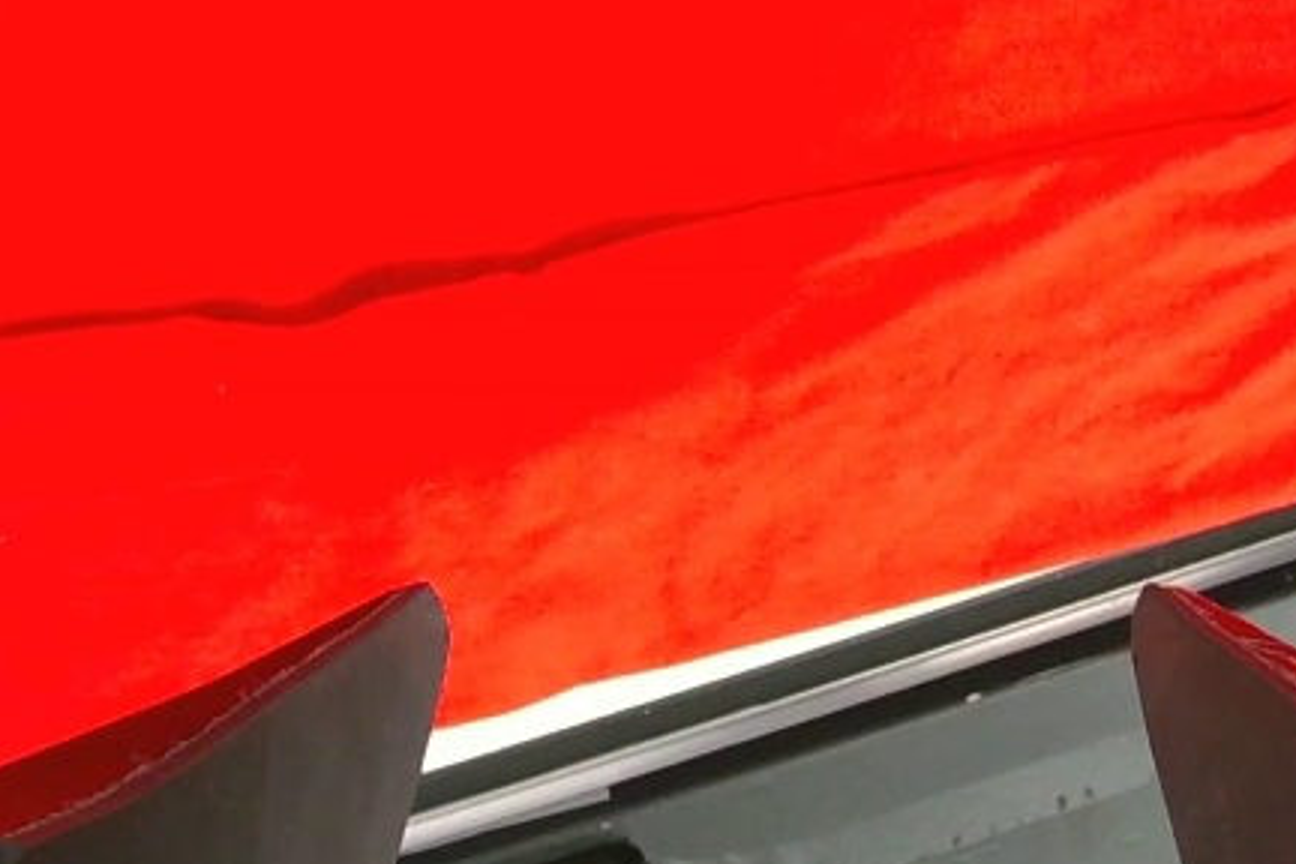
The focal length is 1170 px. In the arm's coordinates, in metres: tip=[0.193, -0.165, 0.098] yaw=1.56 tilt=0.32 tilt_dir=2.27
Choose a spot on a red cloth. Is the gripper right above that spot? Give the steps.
Red cloth: at (673, 196)
Where the gripper would land: (651, 304)
Offset right in the image ~ 0.006 m
Offset up in the image ~ 0.020 m
Image right, in the arm's axes = (cos(yaw), sin(yaw)) = (cos(1.56), sin(1.56)) = (0.011, 1.000)
Image up, in the arm's axes = (-sin(yaw), cos(yaw)) = (-1.000, 0.011)
Move = offset right * image right + offset up * image up = 0.006 * (0.011, 1.000) + 0.020 * (-1.000, 0.011) = (-0.020, 0.006) m
Target = tip + move = (0.193, -0.165) + (-0.020, 0.006) = (0.173, -0.159) m
Distance to move = sqrt((-0.020)**2 + 0.006**2) = 0.021 m
Lined up (within 0.02 m)? 0.021 >= 0.02, so no
